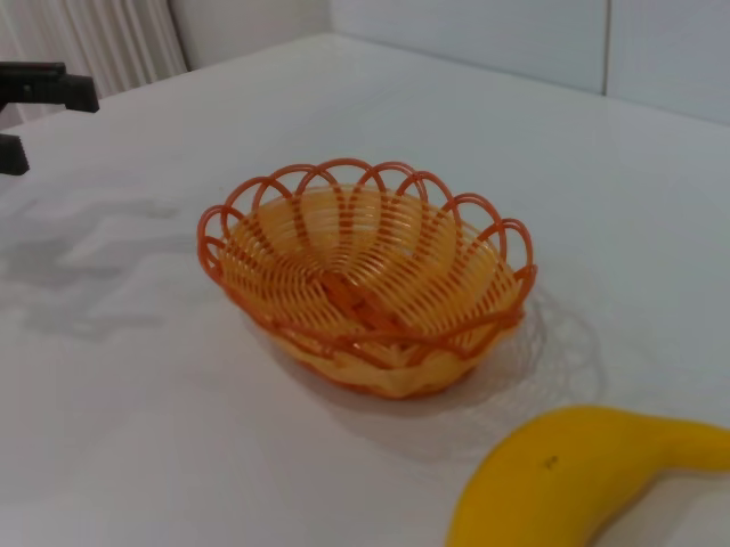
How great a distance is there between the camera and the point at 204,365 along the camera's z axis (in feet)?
1.157

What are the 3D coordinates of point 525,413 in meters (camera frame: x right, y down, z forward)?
(0.069, 0.062, 0.314)

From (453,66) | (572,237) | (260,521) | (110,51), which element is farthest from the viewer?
(110,51)

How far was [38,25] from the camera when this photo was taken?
5.352 feet

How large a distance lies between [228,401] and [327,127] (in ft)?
1.108

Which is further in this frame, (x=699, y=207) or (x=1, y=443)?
(x=699, y=207)

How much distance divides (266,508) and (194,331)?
0.128m

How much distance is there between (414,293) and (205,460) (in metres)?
0.139

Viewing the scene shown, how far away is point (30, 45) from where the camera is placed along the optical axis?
64.61 inches

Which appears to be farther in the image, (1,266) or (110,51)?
(110,51)

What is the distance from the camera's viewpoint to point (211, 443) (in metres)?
0.309

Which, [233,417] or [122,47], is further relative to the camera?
[122,47]

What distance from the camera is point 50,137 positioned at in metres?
0.686

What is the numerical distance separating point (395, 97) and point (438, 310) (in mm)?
345

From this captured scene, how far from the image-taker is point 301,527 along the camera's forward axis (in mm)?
273

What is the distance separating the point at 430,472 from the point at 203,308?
0.173 metres

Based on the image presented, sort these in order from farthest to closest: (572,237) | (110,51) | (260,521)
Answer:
1. (110,51)
2. (572,237)
3. (260,521)

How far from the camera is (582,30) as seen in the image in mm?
583

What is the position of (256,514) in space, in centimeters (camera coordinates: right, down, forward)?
(-4.7, 9.6, 28.0)

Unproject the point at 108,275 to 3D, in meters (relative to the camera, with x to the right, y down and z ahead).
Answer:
(-0.168, 0.000, 0.443)

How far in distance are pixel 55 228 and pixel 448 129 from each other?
313 mm

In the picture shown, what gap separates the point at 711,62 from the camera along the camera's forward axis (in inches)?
20.38

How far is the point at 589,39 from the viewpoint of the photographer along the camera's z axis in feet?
1.918
